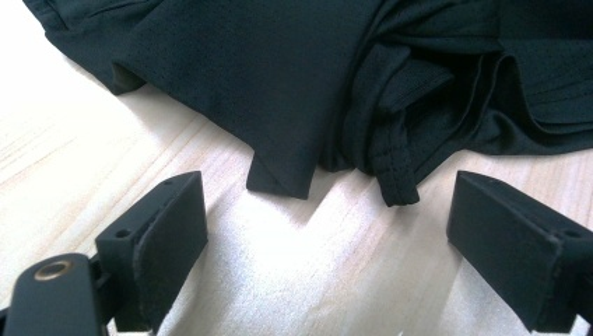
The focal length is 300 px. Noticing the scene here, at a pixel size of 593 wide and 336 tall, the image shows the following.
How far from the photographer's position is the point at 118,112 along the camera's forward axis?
12.5 centimetres

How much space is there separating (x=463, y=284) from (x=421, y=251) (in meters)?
0.016

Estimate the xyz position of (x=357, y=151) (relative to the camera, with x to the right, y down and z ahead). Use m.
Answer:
(0.019, -0.005, 0.093)

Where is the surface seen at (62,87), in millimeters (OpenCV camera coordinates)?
(-103, -35, 133)

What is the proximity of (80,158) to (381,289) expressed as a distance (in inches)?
4.70

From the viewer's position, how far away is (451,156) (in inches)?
4.17

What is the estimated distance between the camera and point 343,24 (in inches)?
3.31

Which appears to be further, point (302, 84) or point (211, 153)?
point (211, 153)

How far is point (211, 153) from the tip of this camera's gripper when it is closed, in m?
0.046

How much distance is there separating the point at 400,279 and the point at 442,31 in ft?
0.258

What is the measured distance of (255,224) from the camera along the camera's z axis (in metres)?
0.106

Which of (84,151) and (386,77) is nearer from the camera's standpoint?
(386,77)

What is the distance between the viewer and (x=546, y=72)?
120mm

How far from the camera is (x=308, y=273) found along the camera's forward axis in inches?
3.86

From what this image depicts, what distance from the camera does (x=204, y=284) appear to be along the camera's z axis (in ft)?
0.314

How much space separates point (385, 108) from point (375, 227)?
0.043 metres

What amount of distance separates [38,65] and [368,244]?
0.165 m

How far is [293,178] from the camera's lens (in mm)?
91

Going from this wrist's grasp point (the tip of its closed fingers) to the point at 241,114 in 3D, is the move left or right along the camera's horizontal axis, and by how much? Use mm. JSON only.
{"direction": "left", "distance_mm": 28}

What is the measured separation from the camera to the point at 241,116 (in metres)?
0.097

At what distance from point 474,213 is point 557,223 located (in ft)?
0.059

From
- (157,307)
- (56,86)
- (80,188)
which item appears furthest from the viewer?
(56,86)

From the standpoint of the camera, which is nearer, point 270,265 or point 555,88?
point 270,265

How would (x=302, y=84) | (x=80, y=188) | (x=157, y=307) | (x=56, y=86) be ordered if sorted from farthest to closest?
(x=56, y=86)
(x=80, y=188)
(x=302, y=84)
(x=157, y=307)

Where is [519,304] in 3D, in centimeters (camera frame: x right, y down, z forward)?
(5.0, 3.1, 6.7)

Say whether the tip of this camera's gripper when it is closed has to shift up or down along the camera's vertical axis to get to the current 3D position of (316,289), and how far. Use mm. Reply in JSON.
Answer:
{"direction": "down", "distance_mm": 32}

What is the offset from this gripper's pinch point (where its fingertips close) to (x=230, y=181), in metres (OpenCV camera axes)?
(-0.035, -0.001, 0.001)
